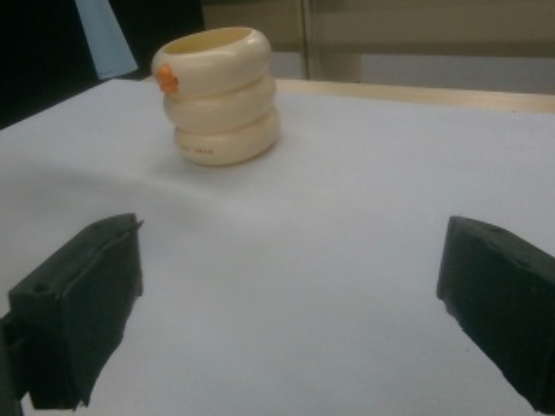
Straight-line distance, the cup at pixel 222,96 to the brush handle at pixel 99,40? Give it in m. approx. 0.098 metres
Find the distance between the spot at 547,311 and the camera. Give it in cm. approx. 7.0 centimetres
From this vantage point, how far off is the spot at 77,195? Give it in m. approx. 0.331 metres
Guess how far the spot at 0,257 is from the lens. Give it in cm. approx. 27.2 centimetres
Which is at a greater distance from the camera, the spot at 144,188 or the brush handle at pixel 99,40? the spot at 144,188
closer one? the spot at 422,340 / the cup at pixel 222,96 the spot at 422,340
